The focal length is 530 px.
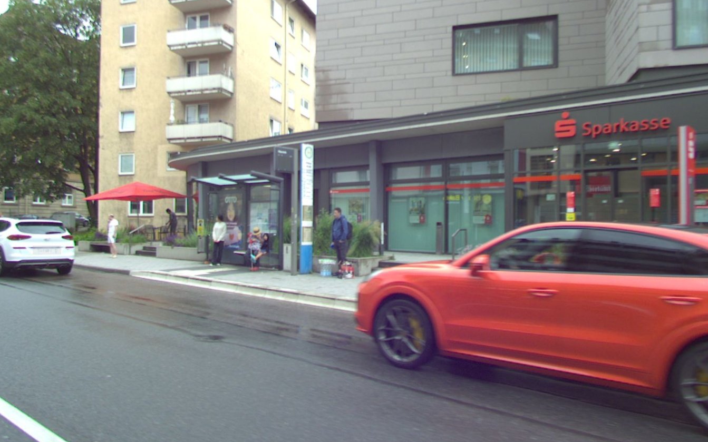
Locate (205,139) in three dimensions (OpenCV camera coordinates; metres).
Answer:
(-8.59, -4.56, 29.69)

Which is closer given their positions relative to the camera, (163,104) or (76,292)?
(76,292)

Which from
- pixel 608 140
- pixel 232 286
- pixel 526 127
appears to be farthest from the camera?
pixel 526 127

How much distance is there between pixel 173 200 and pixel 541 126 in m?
24.0

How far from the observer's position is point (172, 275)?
1380cm

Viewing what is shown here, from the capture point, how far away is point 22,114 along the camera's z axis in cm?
3206

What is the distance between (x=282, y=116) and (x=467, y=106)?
21096 mm

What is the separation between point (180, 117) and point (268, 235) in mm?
19935

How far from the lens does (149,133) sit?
3231 cm

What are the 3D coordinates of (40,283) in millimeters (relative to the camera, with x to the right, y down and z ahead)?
(-8068, 1563, 13098)

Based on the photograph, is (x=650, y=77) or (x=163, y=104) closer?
(x=650, y=77)

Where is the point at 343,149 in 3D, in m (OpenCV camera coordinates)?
(-0.41, -2.59, 19.52)

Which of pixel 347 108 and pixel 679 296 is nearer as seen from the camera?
pixel 679 296

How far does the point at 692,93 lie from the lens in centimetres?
1208

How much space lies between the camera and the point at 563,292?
189 inches

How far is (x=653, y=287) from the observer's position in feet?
14.6

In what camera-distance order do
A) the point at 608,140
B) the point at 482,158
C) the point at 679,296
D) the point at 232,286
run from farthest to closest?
the point at 482,158
the point at 608,140
the point at 232,286
the point at 679,296

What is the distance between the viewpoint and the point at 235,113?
101 feet

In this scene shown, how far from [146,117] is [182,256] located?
17119 mm

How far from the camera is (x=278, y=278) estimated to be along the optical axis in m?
13.1

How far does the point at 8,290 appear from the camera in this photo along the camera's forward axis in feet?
36.0

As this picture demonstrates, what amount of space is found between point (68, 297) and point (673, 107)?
1564 centimetres

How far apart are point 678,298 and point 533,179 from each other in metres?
10.3
